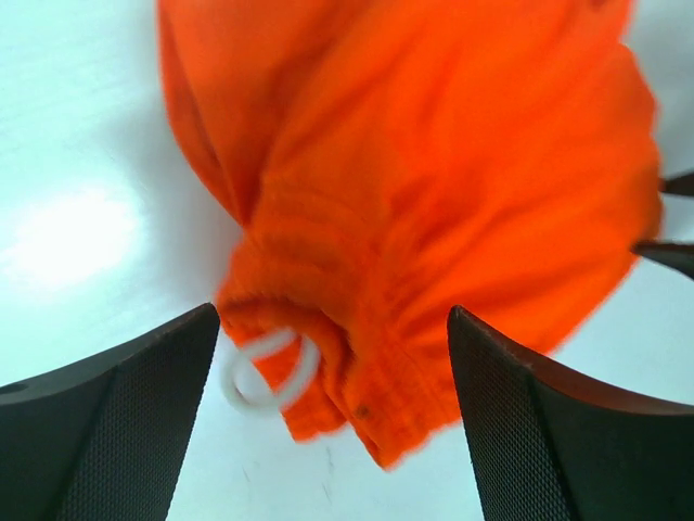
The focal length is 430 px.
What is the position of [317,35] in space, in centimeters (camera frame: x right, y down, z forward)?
(-1.4, -10.5, 19.5)

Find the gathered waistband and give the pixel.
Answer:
[380,358]

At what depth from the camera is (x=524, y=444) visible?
0.085 m

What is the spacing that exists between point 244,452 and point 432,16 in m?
0.264

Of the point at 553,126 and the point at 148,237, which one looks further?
the point at 553,126

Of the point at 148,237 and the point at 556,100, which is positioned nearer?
the point at 148,237

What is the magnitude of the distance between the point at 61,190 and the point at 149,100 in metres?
0.058

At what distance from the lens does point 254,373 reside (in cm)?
24.8

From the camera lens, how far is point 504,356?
0.321 feet

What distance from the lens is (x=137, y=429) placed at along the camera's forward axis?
0.309 ft

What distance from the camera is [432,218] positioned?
0.236m

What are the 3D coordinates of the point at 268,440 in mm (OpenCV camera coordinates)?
(-49, 109, 264)

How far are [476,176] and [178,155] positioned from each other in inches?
6.25

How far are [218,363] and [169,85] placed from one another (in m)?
0.145

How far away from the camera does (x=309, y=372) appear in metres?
0.213

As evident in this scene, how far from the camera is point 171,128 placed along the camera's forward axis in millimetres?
199

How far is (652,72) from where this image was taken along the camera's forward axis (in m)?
0.275

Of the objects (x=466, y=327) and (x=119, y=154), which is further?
(x=119, y=154)
